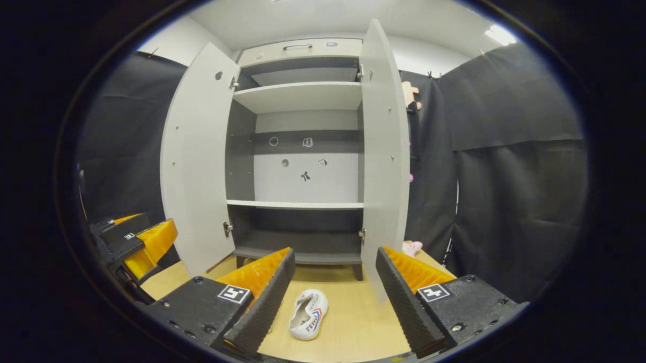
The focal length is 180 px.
[request] In the actual world, the spot at pixel x=222, y=172 is how far from the spot at pixel x=358, y=111?
(A) 20 in
(B) 33 in
(C) 54 in
[reply] A
[request] Depth of the spot at pixel x=358, y=111 from the viewer?
(A) 22 in
(B) 35 in
(C) 14 in
[reply] A
[request] How far is the spot at pixel x=210, y=148 away from the spot at pixel x=353, y=129?
(A) 18 in
(B) 29 in
[reply] A
[request] How much deeper does the spot at pixel x=302, y=158 sit in the image than the spot at pixel x=210, y=148?
(A) 18 in
(B) 10 in
(C) 63 in
(D) 34 in
[reply] B
[request] The spot at pixel x=302, y=125 — depth?
(A) 23 in
(B) 7 in
(C) 12 in
[reply] A
[request] What is the depth value of the spot at pixel x=222, y=172?
(A) 16 in
(B) 8 in
[reply] A
[request] Please determine how far apart the spot at pixel x=435, y=131 and the spot at pixel x=302, y=125 are.
(A) 54 in
(B) 29 in
(C) 184 in
(D) 99 in
[reply] B
[request] what depth is the spot at pixel x=435, y=131 at
(A) 21 in
(B) 44 in
(C) 31 in
[reply] C
